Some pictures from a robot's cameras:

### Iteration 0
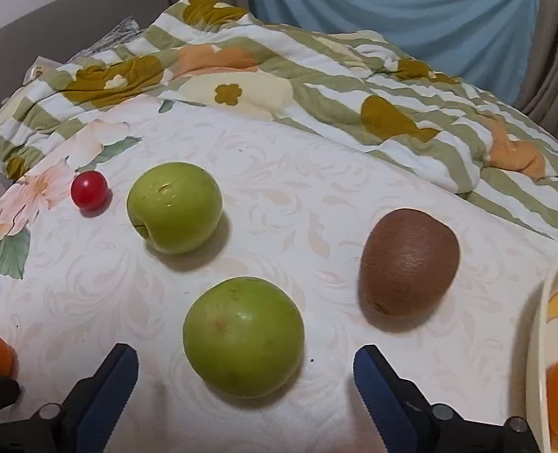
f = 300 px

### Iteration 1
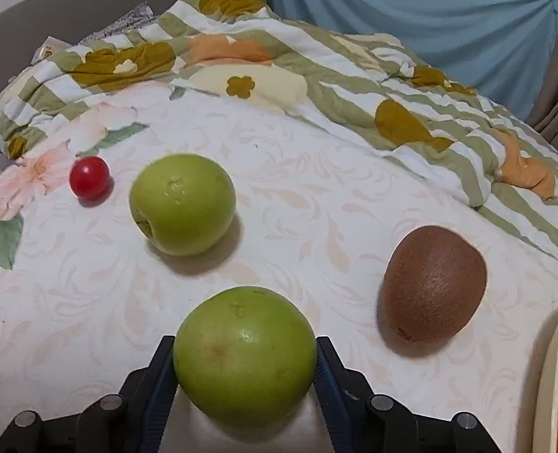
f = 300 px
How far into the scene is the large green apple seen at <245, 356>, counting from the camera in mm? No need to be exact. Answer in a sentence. The range from the camera to the large green apple seen at <245, 356> is 86 mm.
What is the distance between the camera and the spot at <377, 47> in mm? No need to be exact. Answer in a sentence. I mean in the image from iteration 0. The spot at <377, 47> appears at a camera distance of 881 mm.
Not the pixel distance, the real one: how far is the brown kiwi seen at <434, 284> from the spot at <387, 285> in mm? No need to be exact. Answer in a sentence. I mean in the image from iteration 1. The 3D distance between the brown kiwi seen at <434, 284> and the spot at <387, 285> comes to 23 mm.
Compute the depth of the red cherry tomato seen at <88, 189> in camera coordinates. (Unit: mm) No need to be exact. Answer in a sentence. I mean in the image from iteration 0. Measured from the camera, the red cherry tomato seen at <88, 189> is 191 mm away.
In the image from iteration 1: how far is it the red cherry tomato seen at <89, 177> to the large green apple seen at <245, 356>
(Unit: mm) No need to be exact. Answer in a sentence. The estimated distance from the large green apple seen at <245, 356> to the red cherry tomato seen at <89, 177> is 165 mm.
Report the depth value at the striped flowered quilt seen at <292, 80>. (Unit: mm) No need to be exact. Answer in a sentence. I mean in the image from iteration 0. The striped flowered quilt seen at <292, 80> lies at roughly 634 mm from the camera.
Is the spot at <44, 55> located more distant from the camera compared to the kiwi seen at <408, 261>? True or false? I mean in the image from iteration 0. true
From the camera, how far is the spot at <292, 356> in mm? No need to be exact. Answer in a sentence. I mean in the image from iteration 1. The distance between the camera and the spot at <292, 356> comes out to 91 mm.
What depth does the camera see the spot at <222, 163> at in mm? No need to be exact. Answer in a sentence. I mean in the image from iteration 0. The depth at the spot at <222, 163> is 232 mm.
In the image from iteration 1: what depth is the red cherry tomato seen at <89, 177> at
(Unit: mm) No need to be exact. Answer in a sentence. From the lens, the red cherry tomato seen at <89, 177> is about 174 mm away.
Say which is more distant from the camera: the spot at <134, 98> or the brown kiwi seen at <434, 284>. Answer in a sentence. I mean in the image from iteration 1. Comparing the spot at <134, 98> with the brown kiwi seen at <434, 284>, the object at greater depth is the spot at <134, 98>.
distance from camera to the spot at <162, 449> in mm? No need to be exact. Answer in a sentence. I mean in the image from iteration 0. Along the camera's viewing axis, the spot at <162, 449> is 105 mm out.
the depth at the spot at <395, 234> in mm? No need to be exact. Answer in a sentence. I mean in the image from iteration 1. The distance from the camera to the spot at <395, 234> is 178 mm.
